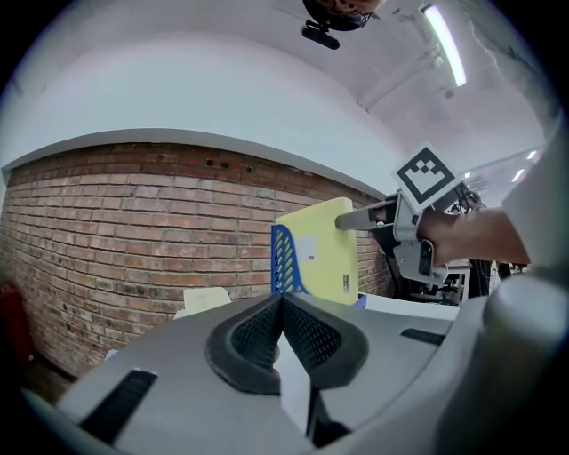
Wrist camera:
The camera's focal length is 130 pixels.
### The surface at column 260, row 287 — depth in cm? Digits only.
56.6

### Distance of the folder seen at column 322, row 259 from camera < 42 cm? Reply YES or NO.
YES.

